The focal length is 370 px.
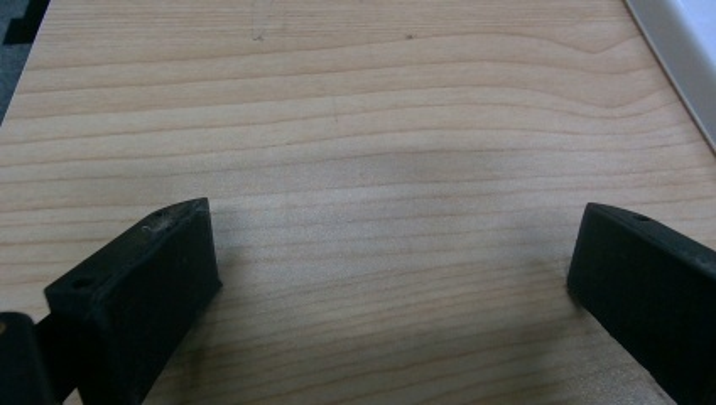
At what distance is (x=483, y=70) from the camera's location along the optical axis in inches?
4.98

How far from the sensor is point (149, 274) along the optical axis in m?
0.062

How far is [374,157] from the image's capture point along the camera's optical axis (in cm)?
11.1

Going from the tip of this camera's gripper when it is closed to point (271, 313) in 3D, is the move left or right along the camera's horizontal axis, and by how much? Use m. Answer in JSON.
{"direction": "left", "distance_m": 0.031}

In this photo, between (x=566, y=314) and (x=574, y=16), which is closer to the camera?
(x=566, y=314)

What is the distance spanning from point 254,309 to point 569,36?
143mm

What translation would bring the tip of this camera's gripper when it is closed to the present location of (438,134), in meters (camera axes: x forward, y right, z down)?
(0.002, 0.016, -0.029)

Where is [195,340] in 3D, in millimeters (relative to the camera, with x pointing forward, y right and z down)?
(89, -40, 34)

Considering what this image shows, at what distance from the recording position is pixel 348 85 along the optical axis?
12.3 centimetres

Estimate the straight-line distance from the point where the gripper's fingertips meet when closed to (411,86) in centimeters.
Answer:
4.8

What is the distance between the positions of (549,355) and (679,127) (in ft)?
0.291

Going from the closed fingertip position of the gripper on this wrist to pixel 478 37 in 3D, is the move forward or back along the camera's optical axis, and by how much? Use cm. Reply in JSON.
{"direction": "forward", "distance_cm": 2.0}

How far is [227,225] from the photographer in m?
0.102

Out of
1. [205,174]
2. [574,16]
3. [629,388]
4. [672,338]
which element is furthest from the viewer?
[574,16]

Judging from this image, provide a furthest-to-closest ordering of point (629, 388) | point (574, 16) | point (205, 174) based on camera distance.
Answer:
point (574, 16) > point (205, 174) > point (629, 388)

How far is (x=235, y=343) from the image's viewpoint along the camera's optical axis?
89 millimetres

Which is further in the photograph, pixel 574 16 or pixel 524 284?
pixel 574 16

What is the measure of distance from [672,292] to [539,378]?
0.037m

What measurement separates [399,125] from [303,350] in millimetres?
71

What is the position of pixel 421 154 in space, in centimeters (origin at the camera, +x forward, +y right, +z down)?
(11.2, 1.9, -1.5)

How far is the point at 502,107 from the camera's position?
0.393 feet

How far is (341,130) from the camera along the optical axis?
0.115 meters

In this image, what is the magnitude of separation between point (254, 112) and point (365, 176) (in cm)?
4.3

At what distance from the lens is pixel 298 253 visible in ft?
0.323

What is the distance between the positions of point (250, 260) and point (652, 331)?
0.088 meters

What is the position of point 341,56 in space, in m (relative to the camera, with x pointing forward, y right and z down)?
(0.128, -0.006, -0.051)

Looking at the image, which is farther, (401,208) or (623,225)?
(401,208)
